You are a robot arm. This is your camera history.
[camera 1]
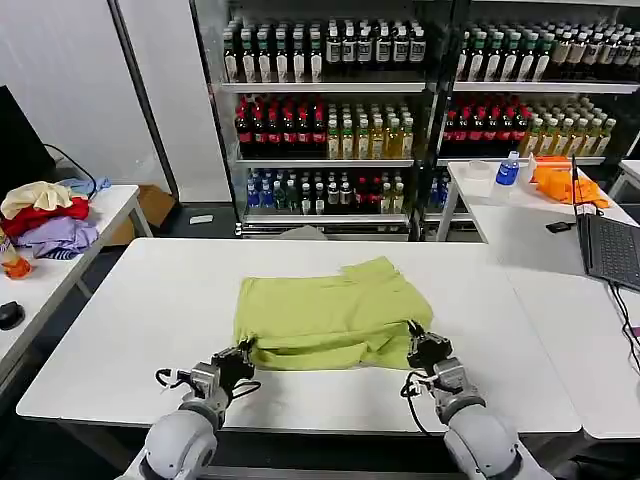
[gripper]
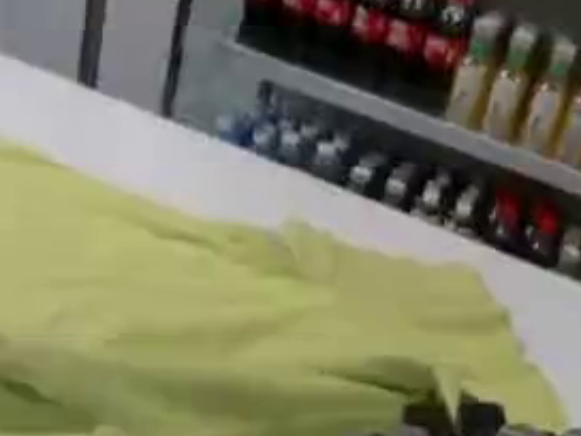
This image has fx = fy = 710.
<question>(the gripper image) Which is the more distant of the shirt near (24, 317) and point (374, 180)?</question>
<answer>point (374, 180)</answer>
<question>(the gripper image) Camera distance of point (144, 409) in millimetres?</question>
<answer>305</answer>
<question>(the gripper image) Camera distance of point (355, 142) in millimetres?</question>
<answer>1515</answer>
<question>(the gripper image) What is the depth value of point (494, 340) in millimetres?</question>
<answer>432</answer>
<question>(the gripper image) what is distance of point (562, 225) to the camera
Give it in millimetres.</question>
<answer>1284</answer>
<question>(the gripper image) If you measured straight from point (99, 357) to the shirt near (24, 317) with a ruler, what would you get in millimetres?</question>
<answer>58</answer>
